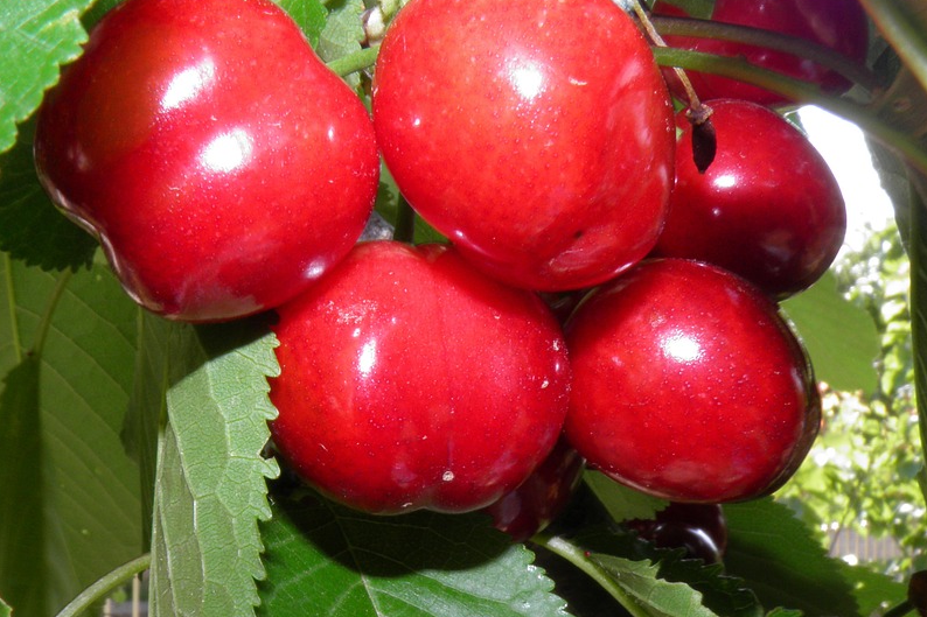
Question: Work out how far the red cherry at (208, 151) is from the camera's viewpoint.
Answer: Approx. 6 in.

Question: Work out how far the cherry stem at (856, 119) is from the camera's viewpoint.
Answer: Approx. 7 in.

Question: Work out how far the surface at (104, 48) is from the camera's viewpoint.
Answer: Approx. 6 in.

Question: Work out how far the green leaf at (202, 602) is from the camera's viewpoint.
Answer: Approx. 6 in.

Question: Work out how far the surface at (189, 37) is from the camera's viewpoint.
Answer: Approx. 6 in.

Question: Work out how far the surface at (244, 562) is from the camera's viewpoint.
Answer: Approx. 6 in.

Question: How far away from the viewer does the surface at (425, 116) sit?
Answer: Approx. 6 in.

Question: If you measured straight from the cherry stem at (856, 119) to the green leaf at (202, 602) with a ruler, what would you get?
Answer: Approx. 3 in.

